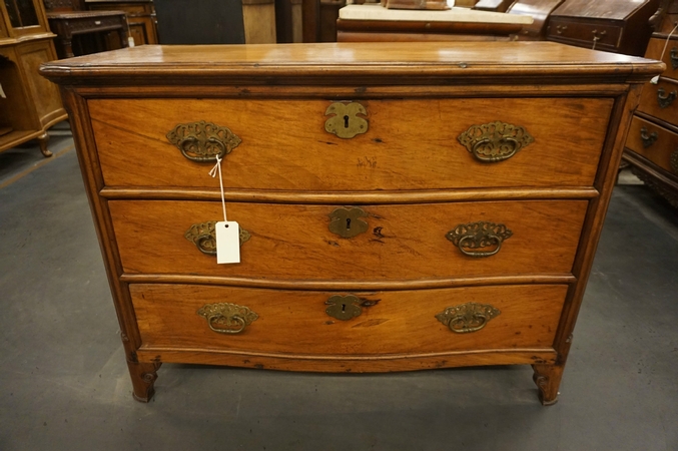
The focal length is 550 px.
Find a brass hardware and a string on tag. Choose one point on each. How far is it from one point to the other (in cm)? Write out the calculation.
Brass hardware: at (495, 140), depth: about 100.0 cm
String on tag: at (220, 183), depth: about 103.9 cm
Offset across the image: about 51.6 cm
Depth offset = 103.9 - 100.0 = 3.9 cm
Total distance = sqrt(offset across the image^2 + depth offset^2) = sqrt(51.6^2 + 3.9^2) = 51.7 cm
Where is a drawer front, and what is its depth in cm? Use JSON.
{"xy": [357, 158], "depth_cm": 101.5}
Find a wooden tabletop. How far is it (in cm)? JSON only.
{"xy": [351, 66], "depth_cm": 92.4}
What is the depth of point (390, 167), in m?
1.022
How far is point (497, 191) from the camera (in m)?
1.047
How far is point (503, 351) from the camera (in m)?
1.245
